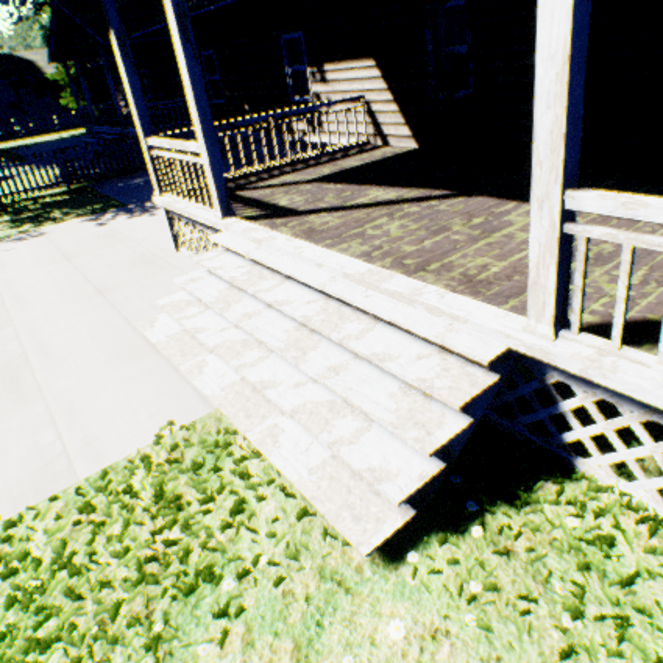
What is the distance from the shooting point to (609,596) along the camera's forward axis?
2909 millimetres

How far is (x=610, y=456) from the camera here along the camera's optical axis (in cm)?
343

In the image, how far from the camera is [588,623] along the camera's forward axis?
112 inches

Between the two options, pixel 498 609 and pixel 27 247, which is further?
pixel 27 247

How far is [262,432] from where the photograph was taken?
4312 mm

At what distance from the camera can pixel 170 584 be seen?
3.39 m

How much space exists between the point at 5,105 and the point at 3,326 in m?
45.6

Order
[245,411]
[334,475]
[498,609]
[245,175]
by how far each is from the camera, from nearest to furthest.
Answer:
[498,609] < [334,475] < [245,411] < [245,175]

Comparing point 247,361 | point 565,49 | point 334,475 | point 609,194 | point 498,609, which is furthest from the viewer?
point 247,361

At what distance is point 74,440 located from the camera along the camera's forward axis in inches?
192

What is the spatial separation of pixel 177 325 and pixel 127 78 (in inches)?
177

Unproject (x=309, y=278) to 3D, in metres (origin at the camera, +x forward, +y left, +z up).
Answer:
(4.98, 0.21, 0.54)

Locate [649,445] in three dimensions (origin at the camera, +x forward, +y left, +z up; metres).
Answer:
(3.15, -2.00, -0.70)

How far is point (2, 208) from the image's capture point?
49.4ft

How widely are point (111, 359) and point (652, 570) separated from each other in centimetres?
560

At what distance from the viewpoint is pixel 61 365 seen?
616 centimetres

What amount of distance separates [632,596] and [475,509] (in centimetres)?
98

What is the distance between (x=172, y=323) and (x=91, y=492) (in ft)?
8.26

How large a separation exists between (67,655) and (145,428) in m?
2.04

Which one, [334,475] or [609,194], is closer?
[609,194]

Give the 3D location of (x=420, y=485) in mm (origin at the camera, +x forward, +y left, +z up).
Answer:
(3342, -586, -994)

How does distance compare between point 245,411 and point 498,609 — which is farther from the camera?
point 245,411

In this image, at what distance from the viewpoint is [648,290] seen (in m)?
3.84
